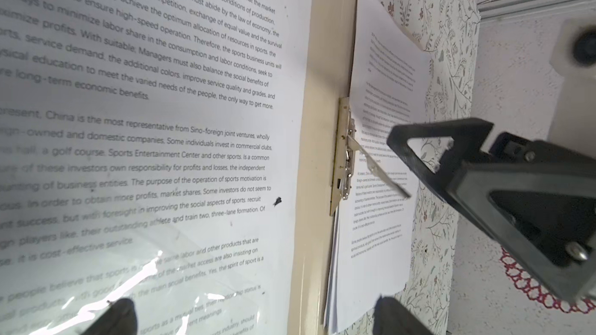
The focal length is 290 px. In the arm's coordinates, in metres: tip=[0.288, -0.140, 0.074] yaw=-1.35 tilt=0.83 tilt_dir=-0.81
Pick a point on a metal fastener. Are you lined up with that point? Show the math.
Metal fastener: at (575, 249)
Spot straight below the gripper: (160, 251)
Error right in the picture ≈ 0.148 m
Error up in the picture ≈ 0.001 m
Picture right, in the arm's axes = (cos(yaw), sin(yaw)) = (cos(-1.35), sin(-1.35)) = (0.219, -0.976)
Picture up, in the arm's axes = (-sin(yaw), cos(yaw)) = (0.976, 0.219)
Move = error right × picture right + error up × picture up = 0.148 × (0.219, -0.976) + 0.001 × (0.976, 0.219) = (0.033, -0.144) m
New position = tip + move = (0.288, -0.140) + (0.033, -0.144) = (0.321, -0.284) m
Distance to move = √(0.033² + (-0.144)²) = 0.148 m
Lined up (within 0.02 m)? 0.148 ≥ 0.02, so no
